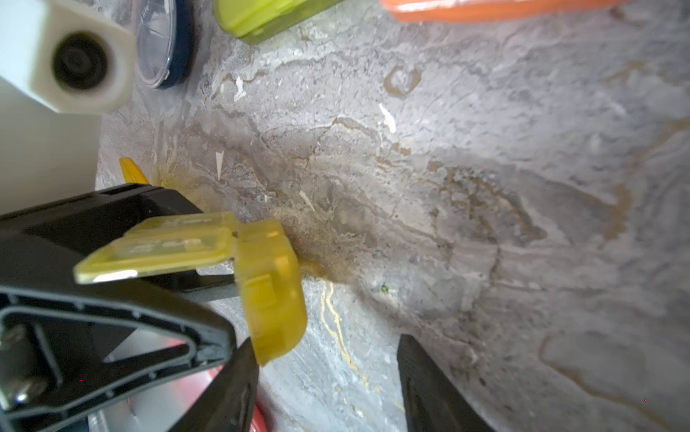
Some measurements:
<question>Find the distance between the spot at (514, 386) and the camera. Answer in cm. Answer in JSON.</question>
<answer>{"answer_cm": 8.3}</answer>
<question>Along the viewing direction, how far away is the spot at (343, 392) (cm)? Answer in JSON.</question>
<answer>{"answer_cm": 12.6}</answer>
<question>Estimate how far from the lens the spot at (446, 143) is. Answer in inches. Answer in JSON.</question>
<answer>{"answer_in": 3.5}</answer>
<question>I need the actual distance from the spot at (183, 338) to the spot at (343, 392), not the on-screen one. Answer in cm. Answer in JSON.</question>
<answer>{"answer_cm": 8.6}</answer>
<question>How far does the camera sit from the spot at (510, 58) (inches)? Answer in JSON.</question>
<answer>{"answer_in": 3.0}</answer>
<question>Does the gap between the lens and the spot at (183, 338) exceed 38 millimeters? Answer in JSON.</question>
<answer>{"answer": true}</answer>
